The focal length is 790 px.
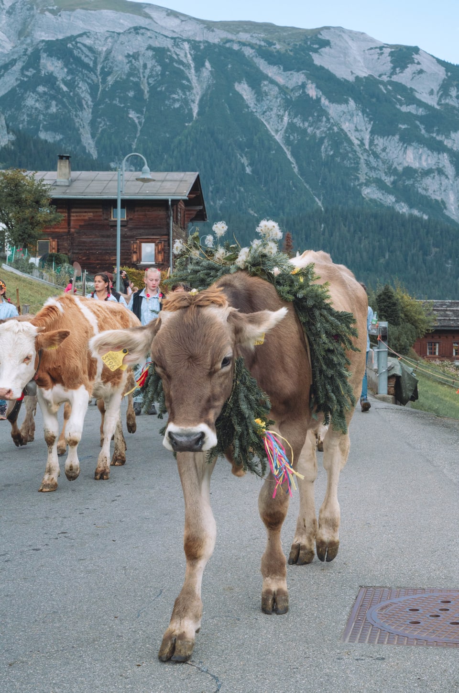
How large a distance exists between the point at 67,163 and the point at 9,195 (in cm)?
1179

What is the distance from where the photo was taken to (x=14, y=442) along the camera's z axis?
1045 centimetres

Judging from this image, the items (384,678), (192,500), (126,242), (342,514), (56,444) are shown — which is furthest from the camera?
(126,242)

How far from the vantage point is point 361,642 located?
12.7 ft

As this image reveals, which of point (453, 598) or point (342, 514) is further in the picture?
point (342, 514)

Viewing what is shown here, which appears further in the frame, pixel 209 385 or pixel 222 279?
pixel 222 279

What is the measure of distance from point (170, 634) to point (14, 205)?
50.6 m

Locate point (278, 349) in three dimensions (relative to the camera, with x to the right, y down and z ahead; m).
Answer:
(0.28, 0.02, 4.54)

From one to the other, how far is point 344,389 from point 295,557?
3.89ft

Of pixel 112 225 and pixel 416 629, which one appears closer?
pixel 416 629

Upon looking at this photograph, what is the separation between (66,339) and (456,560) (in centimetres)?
458

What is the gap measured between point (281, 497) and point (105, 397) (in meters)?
4.86

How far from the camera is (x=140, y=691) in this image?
3348 millimetres

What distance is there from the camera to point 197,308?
13.3 ft

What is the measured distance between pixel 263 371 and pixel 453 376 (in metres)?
48.5

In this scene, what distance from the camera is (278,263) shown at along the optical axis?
4.93 meters

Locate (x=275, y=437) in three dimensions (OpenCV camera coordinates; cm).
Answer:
(26, 52, 448)

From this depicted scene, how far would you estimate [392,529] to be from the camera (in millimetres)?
6008

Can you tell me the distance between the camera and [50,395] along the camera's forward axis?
317 inches

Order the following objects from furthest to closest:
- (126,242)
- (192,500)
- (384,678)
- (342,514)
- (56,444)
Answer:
(126,242) > (56,444) > (342,514) > (192,500) > (384,678)

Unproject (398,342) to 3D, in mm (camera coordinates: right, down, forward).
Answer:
(11825, -284, 55094)

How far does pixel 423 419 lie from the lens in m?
13.9

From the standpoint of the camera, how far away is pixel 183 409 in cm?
374
